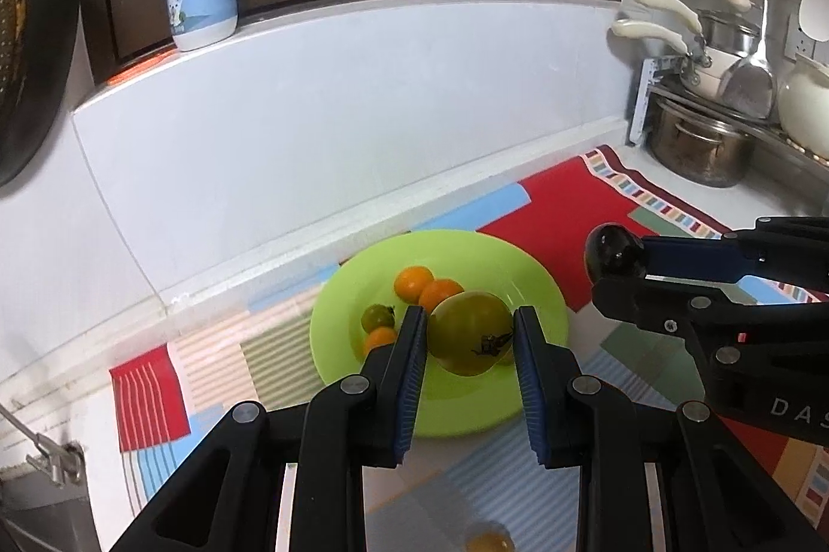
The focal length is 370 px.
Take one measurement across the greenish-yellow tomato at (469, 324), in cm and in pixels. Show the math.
Actual span ≈ 2.8 cm
Edge pixels: (469, 290), (469, 377)
Span in the image = 377 - 290 = 87 px
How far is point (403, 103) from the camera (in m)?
0.331
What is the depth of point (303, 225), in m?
0.326
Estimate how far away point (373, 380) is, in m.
0.080
